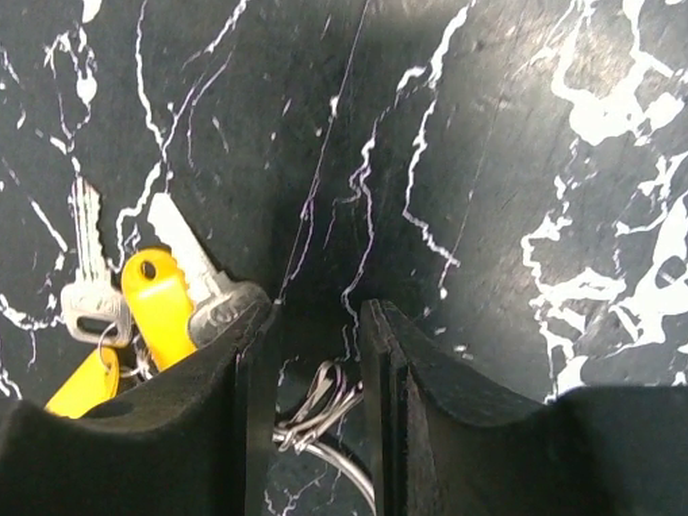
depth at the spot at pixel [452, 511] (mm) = 69
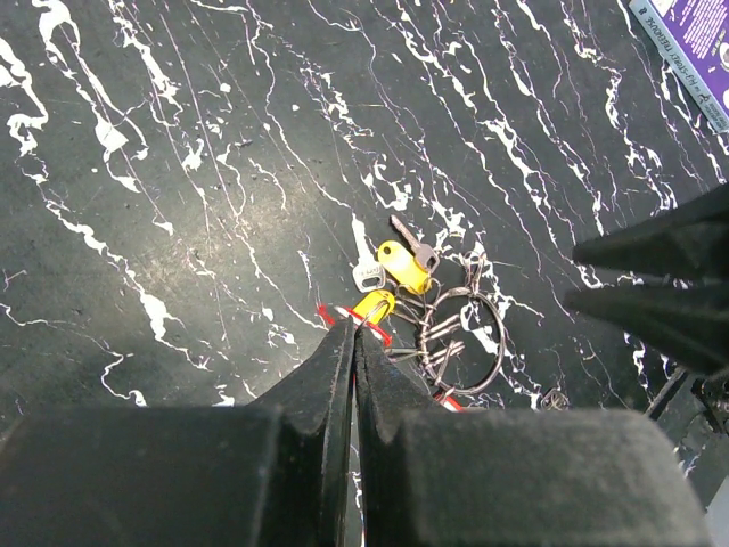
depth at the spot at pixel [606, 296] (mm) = 235
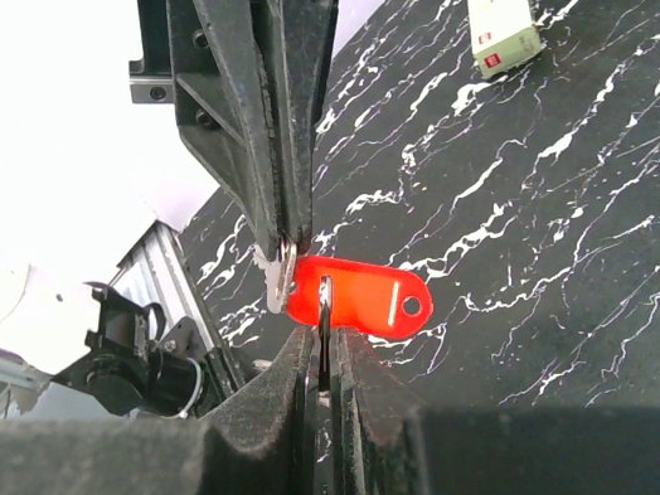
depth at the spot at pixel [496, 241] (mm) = 389
